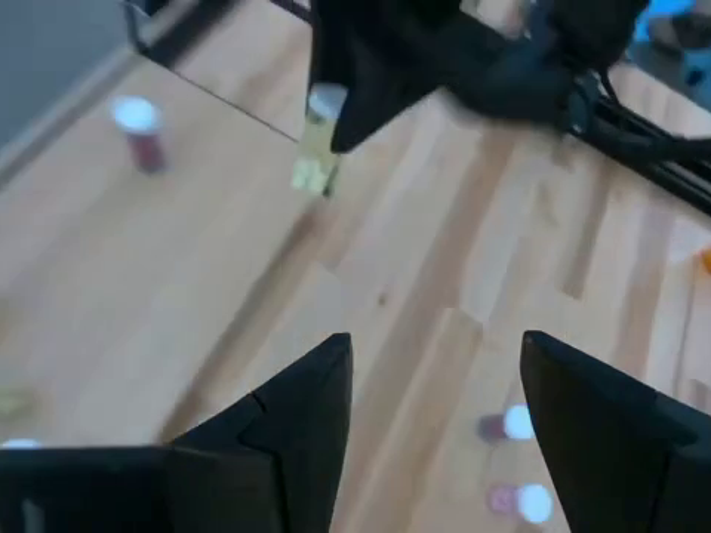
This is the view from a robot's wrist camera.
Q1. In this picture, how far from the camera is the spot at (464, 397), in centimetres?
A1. The camera is 42.9 cm from the spot at (464, 397).

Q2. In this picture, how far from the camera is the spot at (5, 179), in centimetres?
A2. The camera is 38.0 cm from the spot at (5, 179).

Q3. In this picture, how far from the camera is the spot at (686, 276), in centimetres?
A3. The camera is 53.8 cm from the spot at (686, 276).

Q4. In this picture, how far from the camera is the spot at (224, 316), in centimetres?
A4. The camera is 37.0 cm from the spot at (224, 316).

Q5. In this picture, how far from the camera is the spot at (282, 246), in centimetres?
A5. The camera is 40.2 cm from the spot at (282, 246).

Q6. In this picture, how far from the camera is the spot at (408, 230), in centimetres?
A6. The camera is 48.3 cm from the spot at (408, 230).

